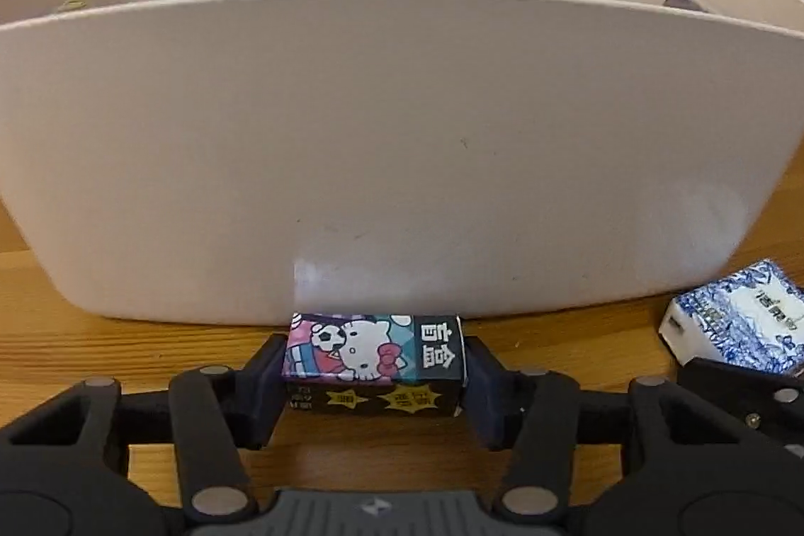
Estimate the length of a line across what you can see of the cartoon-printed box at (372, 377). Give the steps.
Real size ≈ 3.0 cm
Opposite edges: (372, 414), (374, 315)
Apparent size = sqrt((374 - 372)^2 + (414 - 315)^2) = 99 px
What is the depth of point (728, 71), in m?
0.103
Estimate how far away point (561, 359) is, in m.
0.171
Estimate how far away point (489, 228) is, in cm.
13.6
